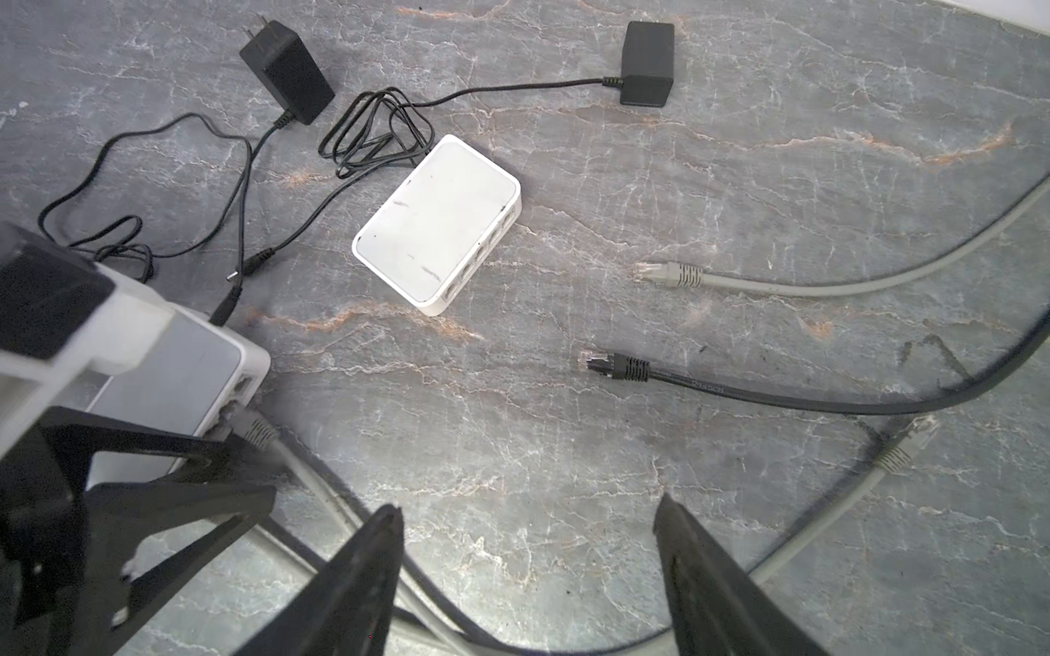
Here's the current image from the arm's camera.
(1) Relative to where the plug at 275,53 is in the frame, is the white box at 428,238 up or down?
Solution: Down.
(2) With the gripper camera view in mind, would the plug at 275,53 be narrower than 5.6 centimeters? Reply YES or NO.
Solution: YES.
